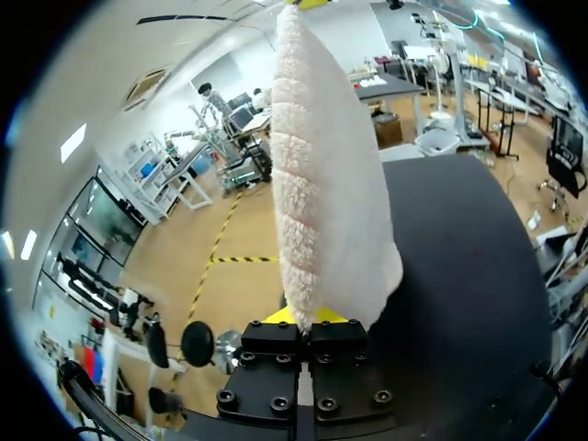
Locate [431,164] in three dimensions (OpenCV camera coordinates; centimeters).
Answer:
(43.7, -21.4, 52.8)

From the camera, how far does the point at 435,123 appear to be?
1723 mm

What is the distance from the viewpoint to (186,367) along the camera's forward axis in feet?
3.773

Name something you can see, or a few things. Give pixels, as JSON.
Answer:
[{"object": "towel", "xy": [331, 203]}]

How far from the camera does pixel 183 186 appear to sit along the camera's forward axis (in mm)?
3615

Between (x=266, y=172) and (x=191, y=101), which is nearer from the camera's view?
(x=266, y=172)

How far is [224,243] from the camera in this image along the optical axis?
1.951 meters

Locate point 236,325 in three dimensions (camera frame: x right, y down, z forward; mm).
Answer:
(-498, 744, 1295)

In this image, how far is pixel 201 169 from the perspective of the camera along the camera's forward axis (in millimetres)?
3879

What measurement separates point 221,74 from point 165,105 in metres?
1.451

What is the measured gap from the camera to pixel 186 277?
187.9cm

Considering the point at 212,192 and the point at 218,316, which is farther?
the point at 212,192

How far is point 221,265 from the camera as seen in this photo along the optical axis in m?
1.755

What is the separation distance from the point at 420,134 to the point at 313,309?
6.751 ft

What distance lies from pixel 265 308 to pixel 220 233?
1.154 m

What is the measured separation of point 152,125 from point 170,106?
2.258 feet

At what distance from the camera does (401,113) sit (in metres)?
2.351

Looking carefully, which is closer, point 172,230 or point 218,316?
point 218,316
